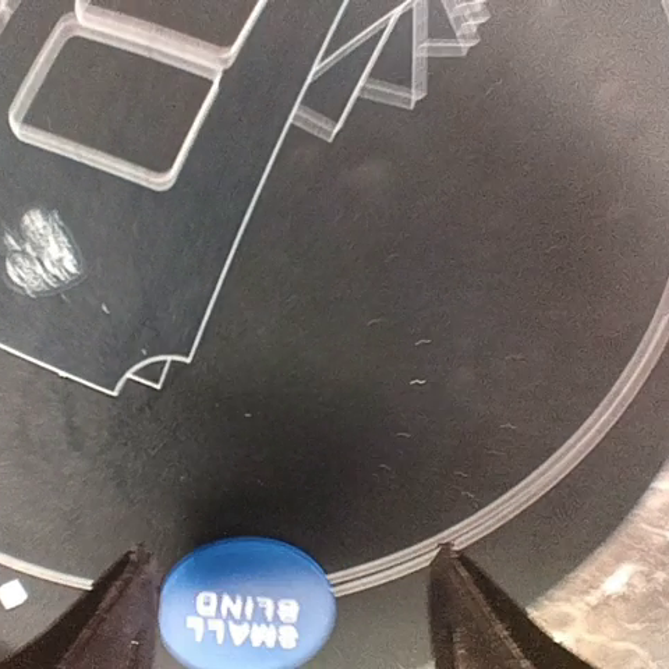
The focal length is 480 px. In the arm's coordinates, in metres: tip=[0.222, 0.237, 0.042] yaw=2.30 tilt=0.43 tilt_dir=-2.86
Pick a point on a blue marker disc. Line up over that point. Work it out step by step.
Blue marker disc: at (247, 602)
Where the gripper would land: (277, 533)
Error right in the picture: about -0.008 m
Error up in the picture: about -0.020 m
Picture right, in the arm's axes = (cos(yaw), sin(yaw)) = (cos(2.30), sin(2.30)) = (-0.666, 0.746)
Picture up, in the arm's axes = (-sin(yaw), cos(yaw)) = (-0.746, -0.666)
Move = error right * picture right + error up * picture up = -0.008 * (-0.666, 0.746) + (-0.020) * (-0.746, -0.666) = (0.020, 0.007) m
Target = tip + move = (0.222, 0.237) + (0.020, 0.007) = (0.242, 0.244) m
Length of the move = sqrt(0.020^2 + 0.007^2) = 0.021 m
Already lined up (within 0.02 m)? 0.021 >= 0.02, so no
